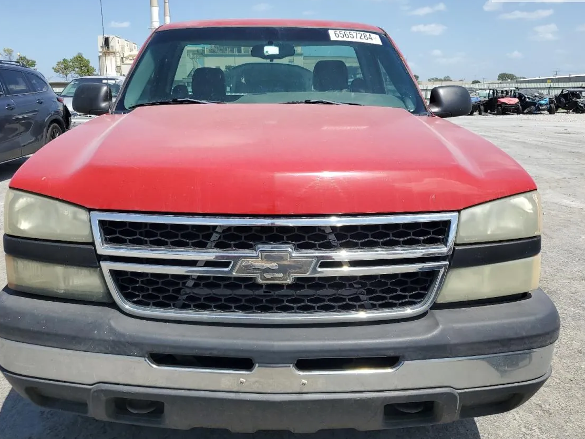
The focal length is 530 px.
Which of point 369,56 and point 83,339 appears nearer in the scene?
point 83,339

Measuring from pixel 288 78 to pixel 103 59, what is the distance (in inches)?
1094

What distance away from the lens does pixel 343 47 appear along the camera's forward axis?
11.0 feet

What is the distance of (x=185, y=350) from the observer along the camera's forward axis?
1675 millimetres

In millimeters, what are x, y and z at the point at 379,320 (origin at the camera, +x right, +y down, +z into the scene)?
(294, 340, 1787)

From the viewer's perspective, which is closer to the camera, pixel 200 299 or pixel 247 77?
pixel 200 299

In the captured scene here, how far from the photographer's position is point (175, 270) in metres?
1.73

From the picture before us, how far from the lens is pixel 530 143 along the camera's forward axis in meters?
14.4

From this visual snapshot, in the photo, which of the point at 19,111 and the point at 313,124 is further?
the point at 19,111

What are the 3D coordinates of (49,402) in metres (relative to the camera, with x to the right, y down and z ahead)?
(-0.87, 0.66, 1.86)

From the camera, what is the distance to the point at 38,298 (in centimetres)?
184

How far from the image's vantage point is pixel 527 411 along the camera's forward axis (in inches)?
102

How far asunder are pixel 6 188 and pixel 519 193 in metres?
7.70

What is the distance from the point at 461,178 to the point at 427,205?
0.58 feet

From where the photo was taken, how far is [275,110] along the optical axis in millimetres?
2597

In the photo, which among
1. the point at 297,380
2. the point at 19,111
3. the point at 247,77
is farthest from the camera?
the point at 19,111

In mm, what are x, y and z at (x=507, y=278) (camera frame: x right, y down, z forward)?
(751, 208, 1865)

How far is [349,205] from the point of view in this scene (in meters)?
1.70

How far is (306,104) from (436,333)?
5.05ft

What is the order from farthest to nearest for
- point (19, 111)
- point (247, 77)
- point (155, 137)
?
point (19, 111)
point (247, 77)
point (155, 137)

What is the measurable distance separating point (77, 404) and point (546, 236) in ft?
16.8

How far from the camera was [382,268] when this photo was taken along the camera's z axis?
5.75 ft

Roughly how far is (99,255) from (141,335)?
0.31 metres
